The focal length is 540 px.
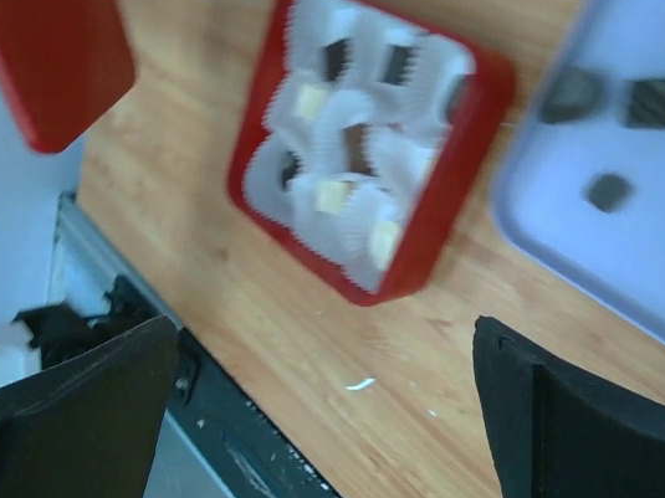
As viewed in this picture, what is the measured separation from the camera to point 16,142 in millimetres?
754

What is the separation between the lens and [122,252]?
2.369ft

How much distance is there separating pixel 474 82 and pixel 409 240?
102 millimetres

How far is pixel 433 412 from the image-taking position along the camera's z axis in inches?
15.98

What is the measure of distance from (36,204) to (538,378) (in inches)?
34.27

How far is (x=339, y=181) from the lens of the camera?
0.418 metres

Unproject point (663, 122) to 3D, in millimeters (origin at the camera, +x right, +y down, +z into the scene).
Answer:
(171, -65, 271)

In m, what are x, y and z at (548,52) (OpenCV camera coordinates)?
(0.132, -0.119, 0.322)

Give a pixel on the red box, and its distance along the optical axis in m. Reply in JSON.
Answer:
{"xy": [451, 200], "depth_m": 0.352}

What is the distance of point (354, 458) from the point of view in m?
0.467

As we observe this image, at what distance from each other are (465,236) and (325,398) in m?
0.208

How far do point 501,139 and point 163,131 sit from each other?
0.418 m

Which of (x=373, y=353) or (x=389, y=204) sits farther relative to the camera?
(x=373, y=353)

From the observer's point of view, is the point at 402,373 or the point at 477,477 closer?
the point at 477,477

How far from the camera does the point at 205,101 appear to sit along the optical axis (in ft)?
1.853

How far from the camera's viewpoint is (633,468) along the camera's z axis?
0.065m

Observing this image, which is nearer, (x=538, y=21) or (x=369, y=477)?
(x=538, y=21)

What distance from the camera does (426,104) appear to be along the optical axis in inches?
14.25

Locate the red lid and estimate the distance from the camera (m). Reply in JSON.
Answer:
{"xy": [52, 50], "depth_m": 0.368}
